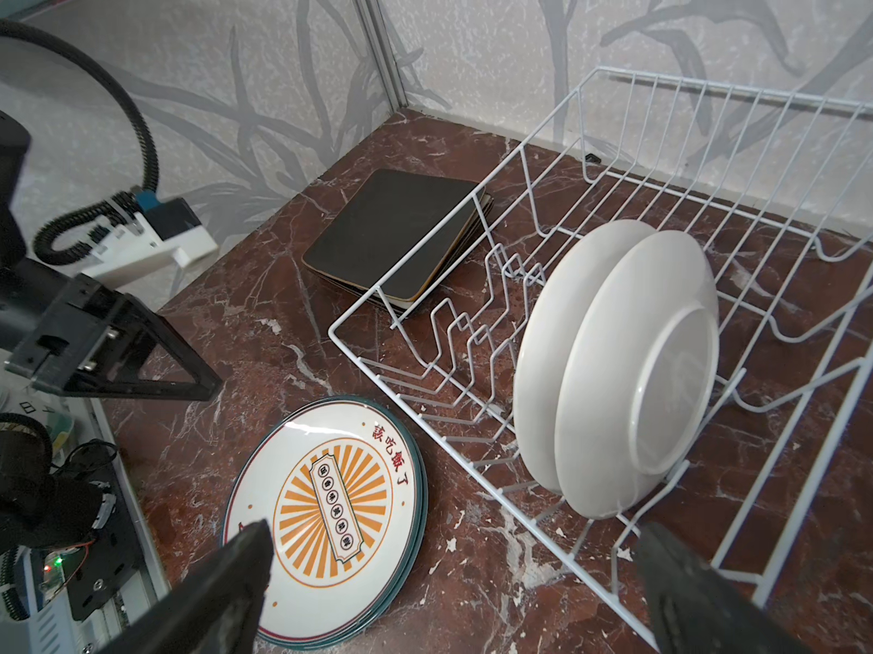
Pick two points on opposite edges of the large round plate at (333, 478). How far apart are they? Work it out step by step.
Actual size ≈ 20.4 cm
Edge pixels: (289, 416), (368, 619)
Size in the image = √((368 - 289)² + (619 - 416)²) = 218 px
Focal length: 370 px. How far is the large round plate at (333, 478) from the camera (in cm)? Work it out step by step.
Distance = focal length · actual size / size in the image = 370 · 20.4 / 218 = 34.6 cm
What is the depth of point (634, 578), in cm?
28.7
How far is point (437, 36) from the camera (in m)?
0.64
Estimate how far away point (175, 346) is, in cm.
25.5
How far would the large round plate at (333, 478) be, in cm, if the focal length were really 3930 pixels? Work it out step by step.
Distance = focal length · actual size / size in the image = 3930 · 20.4 / 218 = 367.8 cm
